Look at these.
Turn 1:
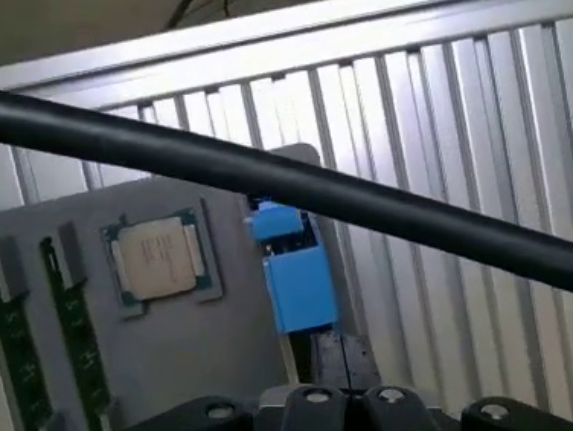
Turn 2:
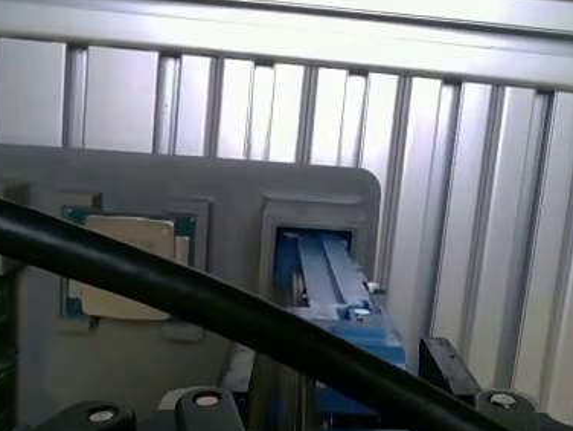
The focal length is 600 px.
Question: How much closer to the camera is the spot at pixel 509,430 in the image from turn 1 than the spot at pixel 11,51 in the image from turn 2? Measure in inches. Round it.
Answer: 6 inches.

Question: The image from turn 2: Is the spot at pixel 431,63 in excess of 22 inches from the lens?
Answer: Nope.

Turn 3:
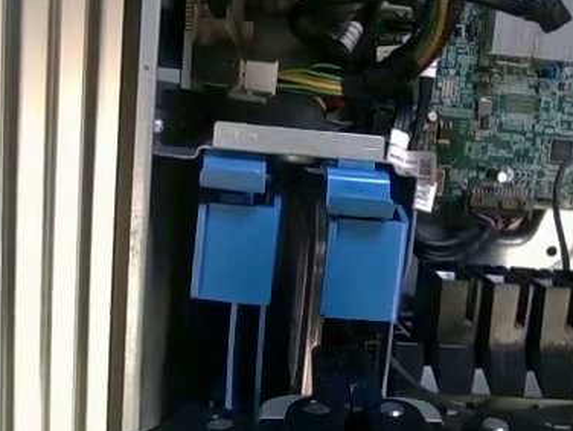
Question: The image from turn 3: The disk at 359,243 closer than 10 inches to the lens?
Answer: Yep.

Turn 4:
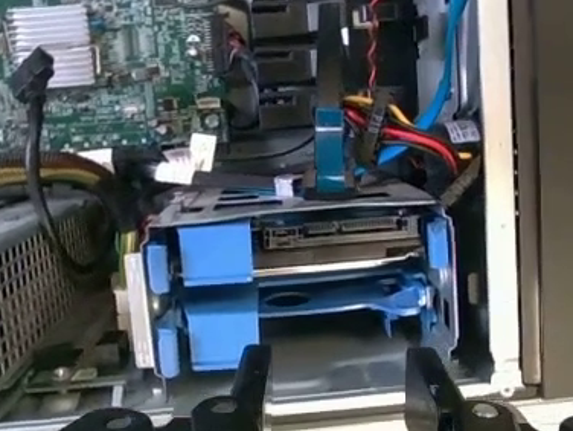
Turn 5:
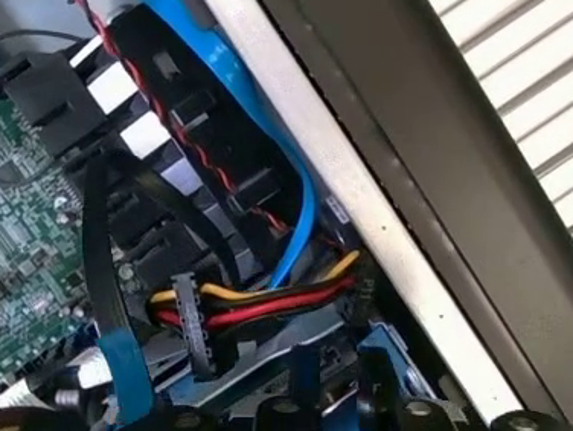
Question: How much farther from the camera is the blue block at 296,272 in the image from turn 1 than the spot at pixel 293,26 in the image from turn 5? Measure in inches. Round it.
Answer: 2 inches.

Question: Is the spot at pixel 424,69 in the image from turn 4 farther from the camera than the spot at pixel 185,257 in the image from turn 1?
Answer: Nope.

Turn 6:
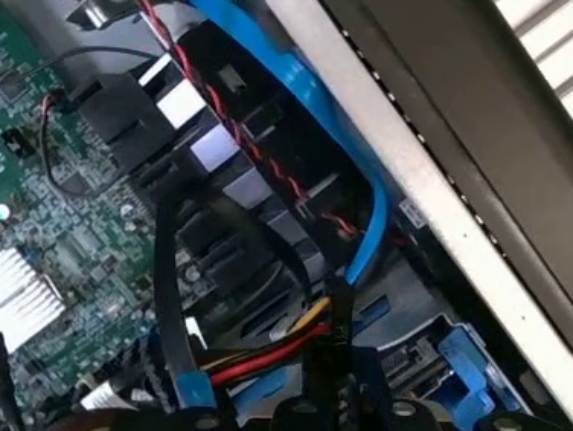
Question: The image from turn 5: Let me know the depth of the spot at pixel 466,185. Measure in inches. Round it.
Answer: Around 6 inches.

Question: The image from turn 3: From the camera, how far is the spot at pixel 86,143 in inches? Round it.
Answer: Around 12 inches.

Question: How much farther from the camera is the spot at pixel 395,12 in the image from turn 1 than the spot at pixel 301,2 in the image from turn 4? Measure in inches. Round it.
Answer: 3 inches.

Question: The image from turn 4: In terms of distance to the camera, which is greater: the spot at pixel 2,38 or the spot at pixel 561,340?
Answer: The spot at pixel 2,38.

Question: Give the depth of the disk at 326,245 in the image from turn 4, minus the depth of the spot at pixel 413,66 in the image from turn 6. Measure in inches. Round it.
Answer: 3 inches.

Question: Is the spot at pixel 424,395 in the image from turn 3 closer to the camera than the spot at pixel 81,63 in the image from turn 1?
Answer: Yep.

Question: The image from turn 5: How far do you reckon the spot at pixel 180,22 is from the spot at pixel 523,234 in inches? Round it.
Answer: Around 4 inches.

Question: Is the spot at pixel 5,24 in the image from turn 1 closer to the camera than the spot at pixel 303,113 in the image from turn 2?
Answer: Nope.

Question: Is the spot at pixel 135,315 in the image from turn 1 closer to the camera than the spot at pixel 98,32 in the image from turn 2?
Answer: Nope.

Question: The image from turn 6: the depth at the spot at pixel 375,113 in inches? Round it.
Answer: Around 6 inches.

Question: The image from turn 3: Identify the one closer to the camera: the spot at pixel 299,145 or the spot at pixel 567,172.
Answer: The spot at pixel 299,145.

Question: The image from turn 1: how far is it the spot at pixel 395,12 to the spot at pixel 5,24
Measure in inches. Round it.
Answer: Around 43 inches.

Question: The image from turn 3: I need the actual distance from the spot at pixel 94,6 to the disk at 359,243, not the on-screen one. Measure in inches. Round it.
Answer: Around 8 inches.

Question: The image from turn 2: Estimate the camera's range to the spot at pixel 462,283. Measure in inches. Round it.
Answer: Around 10 inches.

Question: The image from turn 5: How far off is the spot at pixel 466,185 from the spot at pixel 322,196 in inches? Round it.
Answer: Around 2 inches.

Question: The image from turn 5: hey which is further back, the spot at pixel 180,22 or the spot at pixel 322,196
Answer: The spot at pixel 322,196.

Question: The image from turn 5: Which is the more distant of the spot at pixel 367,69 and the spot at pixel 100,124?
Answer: The spot at pixel 100,124.

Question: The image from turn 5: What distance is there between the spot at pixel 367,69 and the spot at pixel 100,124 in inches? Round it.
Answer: Around 5 inches.

